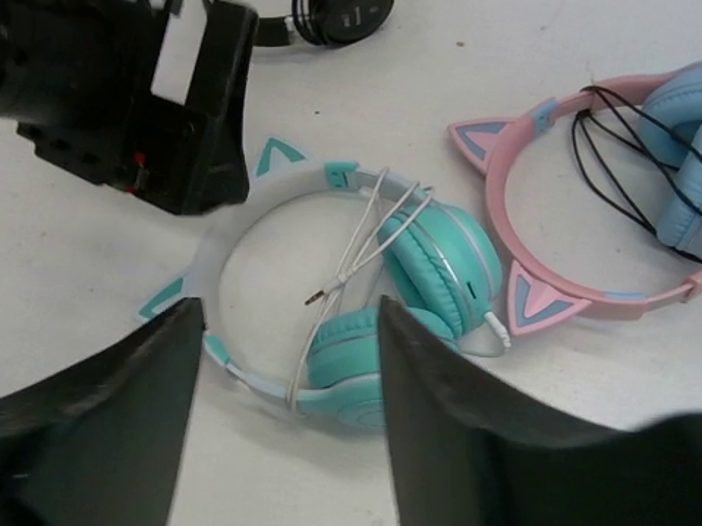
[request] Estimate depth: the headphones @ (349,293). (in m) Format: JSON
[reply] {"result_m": 0.404}
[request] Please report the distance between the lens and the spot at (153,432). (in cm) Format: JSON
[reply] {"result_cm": 9.8}
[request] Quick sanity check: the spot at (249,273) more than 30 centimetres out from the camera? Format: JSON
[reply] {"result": true}
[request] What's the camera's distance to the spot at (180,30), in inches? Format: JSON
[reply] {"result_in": 20.0}
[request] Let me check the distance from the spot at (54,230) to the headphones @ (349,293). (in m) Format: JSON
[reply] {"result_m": 0.233}
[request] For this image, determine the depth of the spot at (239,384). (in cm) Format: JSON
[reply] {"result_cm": 37.8}
